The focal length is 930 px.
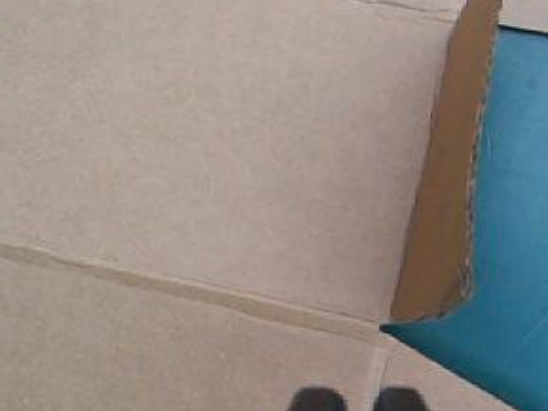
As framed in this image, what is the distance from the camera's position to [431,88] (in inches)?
11.38

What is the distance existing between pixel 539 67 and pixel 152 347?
5.90 inches

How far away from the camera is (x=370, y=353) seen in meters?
0.286

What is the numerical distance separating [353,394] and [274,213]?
0.203 ft

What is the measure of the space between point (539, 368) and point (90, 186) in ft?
0.504

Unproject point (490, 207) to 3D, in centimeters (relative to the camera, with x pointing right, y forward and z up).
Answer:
(6.6, 28.4, -0.1)

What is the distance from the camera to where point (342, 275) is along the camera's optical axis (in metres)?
0.290

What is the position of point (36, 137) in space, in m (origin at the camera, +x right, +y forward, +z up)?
(-0.077, 0.316, 0.022)

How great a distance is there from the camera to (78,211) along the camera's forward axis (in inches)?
12.23

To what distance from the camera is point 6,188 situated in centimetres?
31.7

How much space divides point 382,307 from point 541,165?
6.5cm

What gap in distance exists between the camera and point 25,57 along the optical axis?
320mm

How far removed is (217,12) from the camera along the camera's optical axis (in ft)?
1.005

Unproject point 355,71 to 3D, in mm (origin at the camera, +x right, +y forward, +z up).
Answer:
(26, 295, 43)

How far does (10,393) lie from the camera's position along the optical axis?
12.23 inches

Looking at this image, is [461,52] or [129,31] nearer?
[461,52]

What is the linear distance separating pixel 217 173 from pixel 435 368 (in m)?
0.092

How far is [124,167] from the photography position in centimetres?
30.9

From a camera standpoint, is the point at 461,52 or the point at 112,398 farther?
the point at 112,398
